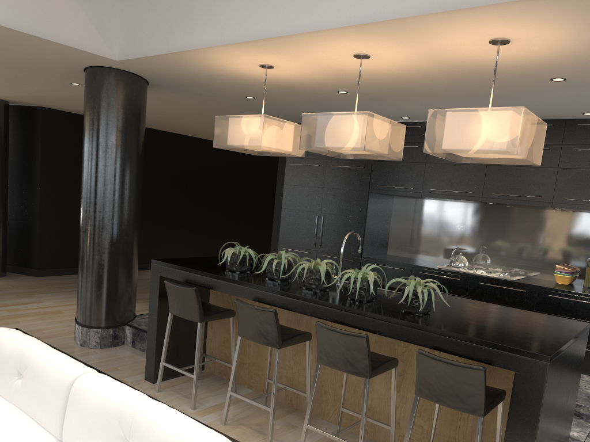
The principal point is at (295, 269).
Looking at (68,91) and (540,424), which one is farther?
(68,91)

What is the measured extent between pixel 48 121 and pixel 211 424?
6.54 meters

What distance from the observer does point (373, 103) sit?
5.28 meters

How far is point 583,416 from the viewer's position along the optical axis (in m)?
3.98

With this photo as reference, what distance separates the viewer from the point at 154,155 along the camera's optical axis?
9773 millimetres

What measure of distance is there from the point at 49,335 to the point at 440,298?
4087 mm

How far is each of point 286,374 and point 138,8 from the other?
3294mm

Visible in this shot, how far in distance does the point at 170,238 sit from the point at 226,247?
1604 millimetres

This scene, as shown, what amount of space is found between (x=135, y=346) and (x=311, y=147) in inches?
116

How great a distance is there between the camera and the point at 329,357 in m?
3.14

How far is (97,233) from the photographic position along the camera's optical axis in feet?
16.3

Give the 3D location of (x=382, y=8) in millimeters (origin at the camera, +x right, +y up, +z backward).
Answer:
(497, 1481, -2879)

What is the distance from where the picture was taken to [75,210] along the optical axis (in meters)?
8.73

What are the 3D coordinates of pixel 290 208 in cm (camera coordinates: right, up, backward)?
(-6, 88, -730)

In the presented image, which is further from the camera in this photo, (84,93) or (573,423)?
(84,93)

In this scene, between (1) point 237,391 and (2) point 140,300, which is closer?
(1) point 237,391

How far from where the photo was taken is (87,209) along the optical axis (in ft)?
16.3

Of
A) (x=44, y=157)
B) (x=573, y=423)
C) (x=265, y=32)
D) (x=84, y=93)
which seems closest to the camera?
(x=265, y=32)

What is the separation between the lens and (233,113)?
268 inches

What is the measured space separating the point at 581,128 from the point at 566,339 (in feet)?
10.2

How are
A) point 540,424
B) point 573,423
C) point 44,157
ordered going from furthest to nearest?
point 44,157 → point 573,423 → point 540,424

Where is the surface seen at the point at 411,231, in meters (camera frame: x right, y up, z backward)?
(1.58, 0.52, -6.90)

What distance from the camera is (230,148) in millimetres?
4341
